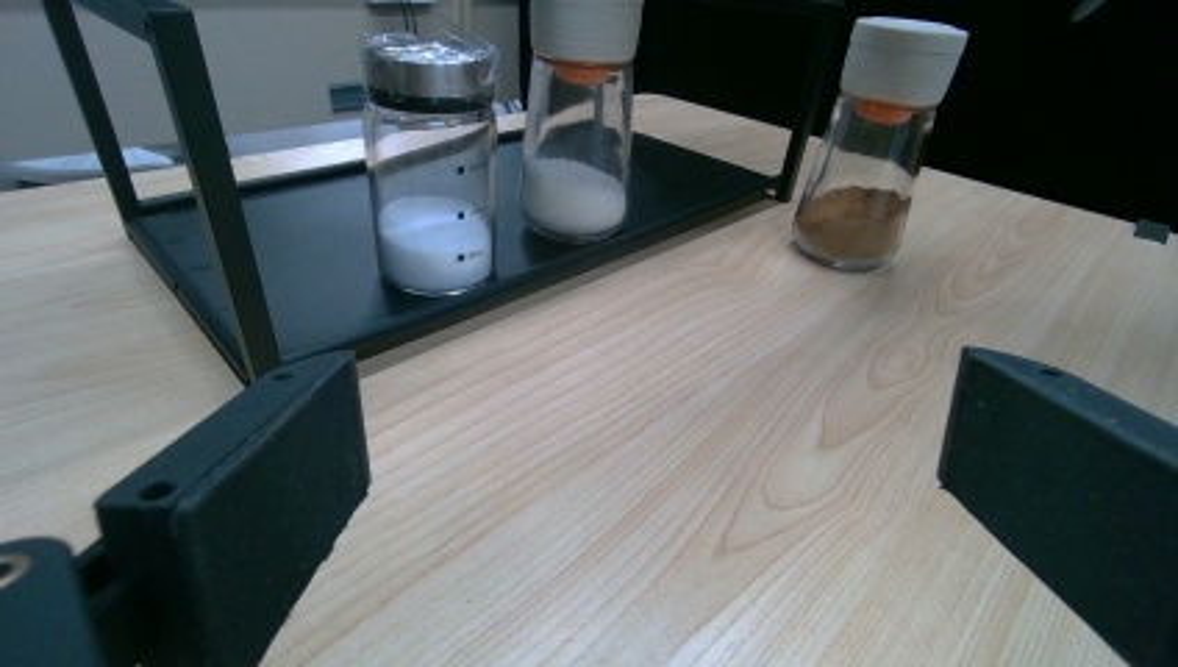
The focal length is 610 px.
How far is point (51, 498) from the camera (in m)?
0.20
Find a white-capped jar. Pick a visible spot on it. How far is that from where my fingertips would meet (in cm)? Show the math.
Where the fingertips would meet: pixel (640, 374), depth: about 11.4 cm
White-capped jar: pixel (901, 51), depth: about 31.3 cm
Ahead = object depth - fingertip depth = 31.3 - 11.4 = 19.9 cm
Right of the fingertips: about 15.4 cm
Down from the fingertips: about -15.6 cm
Total distance = sqrt(ahead^2 + right^2 + down^2) = sqrt(19.9^2 + 15.4^2 + (-15.6)^2) = 29.6 cm
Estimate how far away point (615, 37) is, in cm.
32.0
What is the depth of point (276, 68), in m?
1.51
